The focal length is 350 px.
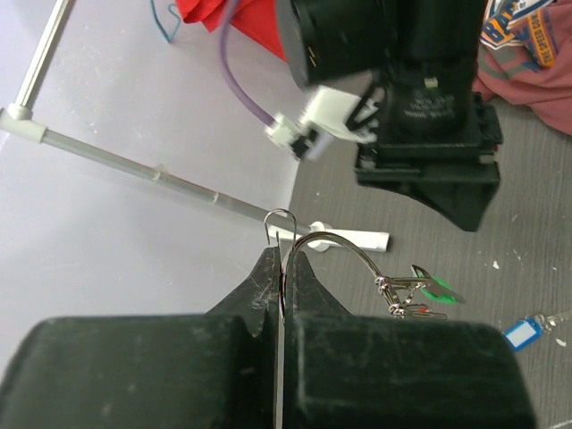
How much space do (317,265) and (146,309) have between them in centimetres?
36.5

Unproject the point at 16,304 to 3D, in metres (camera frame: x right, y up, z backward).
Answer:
(-0.474, -0.155, -0.608)

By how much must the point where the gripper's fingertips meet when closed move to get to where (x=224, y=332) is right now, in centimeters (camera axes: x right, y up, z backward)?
(-0.4, 0.5, 11.3)

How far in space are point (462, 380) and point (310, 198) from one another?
788 mm

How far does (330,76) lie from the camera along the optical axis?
19.3cm

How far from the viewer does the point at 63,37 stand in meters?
0.643

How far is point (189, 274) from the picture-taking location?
0.774 meters

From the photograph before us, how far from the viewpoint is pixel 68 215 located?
650 mm

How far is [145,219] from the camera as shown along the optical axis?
2.377 ft

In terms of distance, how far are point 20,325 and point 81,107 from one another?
0.411 meters

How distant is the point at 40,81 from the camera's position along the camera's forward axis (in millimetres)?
457

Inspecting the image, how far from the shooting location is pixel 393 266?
57.2 centimetres

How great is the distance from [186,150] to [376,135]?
60.1cm

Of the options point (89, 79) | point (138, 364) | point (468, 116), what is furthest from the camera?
point (89, 79)

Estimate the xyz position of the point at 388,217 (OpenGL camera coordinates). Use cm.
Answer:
(17.8, -0.2, -61.1)

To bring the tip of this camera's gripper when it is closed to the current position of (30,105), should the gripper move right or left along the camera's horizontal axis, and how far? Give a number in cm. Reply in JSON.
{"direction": "left", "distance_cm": 33.0}

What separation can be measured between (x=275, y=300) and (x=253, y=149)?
2.619 ft

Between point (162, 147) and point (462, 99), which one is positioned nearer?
point (462, 99)

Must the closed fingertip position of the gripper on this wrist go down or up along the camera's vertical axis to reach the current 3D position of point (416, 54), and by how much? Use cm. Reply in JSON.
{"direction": "up", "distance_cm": 11.2}

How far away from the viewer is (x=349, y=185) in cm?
71.9

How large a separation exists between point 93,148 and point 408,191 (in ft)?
1.414

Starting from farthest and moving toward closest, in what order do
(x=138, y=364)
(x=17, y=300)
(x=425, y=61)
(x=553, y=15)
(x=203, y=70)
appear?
(x=203, y=70), (x=17, y=300), (x=553, y=15), (x=425, y=61), (x=138, y=364)

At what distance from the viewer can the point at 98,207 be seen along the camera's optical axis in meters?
0.677

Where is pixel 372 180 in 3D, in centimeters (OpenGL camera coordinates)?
(6.4, 2.7, -26.1)

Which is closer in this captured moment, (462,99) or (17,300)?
(462,99)

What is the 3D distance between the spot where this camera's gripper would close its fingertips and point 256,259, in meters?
0.724

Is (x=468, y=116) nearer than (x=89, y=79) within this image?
Yes
